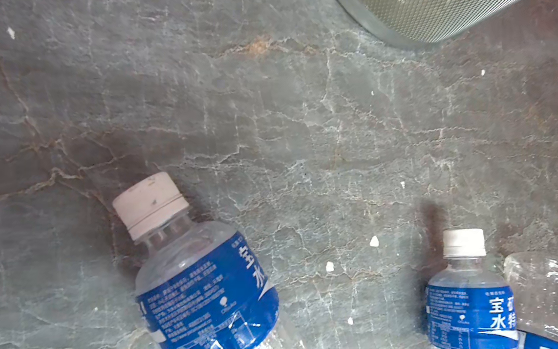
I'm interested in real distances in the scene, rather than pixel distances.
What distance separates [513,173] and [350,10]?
256mm

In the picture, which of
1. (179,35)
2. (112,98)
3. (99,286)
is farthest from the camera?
(179,35)

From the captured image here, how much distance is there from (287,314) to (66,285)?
13.4 cm

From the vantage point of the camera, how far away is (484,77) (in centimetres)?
37.2

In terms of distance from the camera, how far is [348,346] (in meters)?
0.24

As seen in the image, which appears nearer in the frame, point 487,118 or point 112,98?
point 112,98

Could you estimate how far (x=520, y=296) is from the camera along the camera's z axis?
11.49 inches

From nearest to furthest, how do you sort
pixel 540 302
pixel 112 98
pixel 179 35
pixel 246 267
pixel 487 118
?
pixel 246 267, pixel 112 98, pixel 179 35, pixel 540 302, pixel 487 118

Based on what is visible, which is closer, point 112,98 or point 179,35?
point 112,98

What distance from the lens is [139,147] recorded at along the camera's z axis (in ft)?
0.67

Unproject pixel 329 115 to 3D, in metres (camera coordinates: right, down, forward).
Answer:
(0.041, -0.043, 0.270)

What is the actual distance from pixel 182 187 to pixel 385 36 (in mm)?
219

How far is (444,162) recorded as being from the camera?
1.055ft

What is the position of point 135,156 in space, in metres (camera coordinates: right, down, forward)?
(-0.085, -0.009, 0.203)

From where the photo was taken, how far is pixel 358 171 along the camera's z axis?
0.27 meters

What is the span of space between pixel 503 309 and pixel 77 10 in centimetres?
33.5

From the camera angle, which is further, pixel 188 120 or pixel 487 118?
pixel 487 118

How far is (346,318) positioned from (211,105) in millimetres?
177

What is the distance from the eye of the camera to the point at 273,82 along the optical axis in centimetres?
25.2

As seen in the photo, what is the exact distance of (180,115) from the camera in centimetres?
21.9

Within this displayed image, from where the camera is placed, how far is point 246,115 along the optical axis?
239mm

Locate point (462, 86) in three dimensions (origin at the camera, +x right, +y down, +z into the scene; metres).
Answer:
(0.195, -0.086, 0.352)

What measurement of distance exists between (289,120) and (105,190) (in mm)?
131
